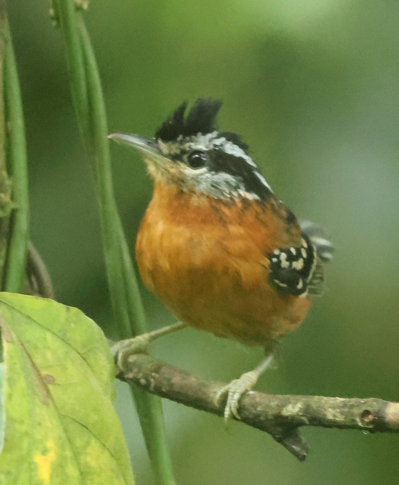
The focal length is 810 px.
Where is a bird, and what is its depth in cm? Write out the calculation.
Pixel: (222, 241)
Opposite edges: (174, 112), (271, 362)
Apparent span = √((271 − 174)² + (362 − 112)²) = 268 px
True span ≈ 5.6 cm
Depth = focal length × true span ÷ apparent span = 810 × 5.6 ÷ 268 = 16.9 cm
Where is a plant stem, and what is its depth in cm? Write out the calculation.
Pixel: (110, 220)
Opposite edges: (66, 0), (164, 482)
Apparent span = √((164 − 66)² + (482 − 0)²) = 492 px
True span ≈ 10.1 cm
Depth = focal length × true span ÷ apparent span = 810 × 10.1 ÷ 492 = 16.6 cm
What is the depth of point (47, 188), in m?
0.174
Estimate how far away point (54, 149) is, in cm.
17.6
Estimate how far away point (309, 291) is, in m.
0.176
